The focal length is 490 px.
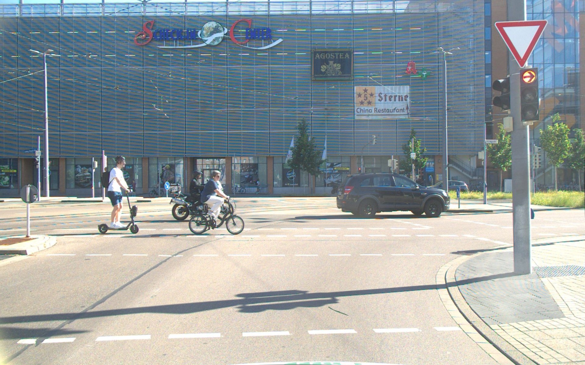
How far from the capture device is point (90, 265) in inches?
339

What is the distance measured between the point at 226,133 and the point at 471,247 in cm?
5337

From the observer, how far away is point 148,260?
912 centimetres

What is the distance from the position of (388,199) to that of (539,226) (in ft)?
18.2

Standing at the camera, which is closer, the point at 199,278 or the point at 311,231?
the point at 199,278

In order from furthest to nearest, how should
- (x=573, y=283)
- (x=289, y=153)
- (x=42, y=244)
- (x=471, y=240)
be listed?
(x=289, y=153)
(x=471, y=240)
(x=42, y=244)
(x=573, y=283)

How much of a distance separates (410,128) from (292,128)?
15.0 m

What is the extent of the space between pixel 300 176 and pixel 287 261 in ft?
177

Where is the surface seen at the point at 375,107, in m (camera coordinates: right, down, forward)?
(9.91, -8.68, 62.34)

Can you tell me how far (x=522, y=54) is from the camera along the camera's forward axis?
7.99 meters

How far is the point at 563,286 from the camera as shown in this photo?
6897 mm

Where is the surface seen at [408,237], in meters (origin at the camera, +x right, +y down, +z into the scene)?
(2.96, 1.46, 13.10)

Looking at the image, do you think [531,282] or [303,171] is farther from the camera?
[303,171]

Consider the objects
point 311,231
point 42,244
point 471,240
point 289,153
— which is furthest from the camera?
point 289,153

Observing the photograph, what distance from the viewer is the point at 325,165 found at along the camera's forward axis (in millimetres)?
60884

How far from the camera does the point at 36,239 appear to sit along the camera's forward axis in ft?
36.9

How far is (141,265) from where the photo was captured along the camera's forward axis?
857 cm

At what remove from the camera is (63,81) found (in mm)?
63406

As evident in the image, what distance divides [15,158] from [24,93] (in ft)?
26.4

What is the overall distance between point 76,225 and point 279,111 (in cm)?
4797

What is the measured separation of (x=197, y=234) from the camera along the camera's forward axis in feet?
43.9

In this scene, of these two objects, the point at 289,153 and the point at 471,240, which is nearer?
the point at 471,240

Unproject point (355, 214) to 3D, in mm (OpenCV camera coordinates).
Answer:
(2288, 1297, 19258)
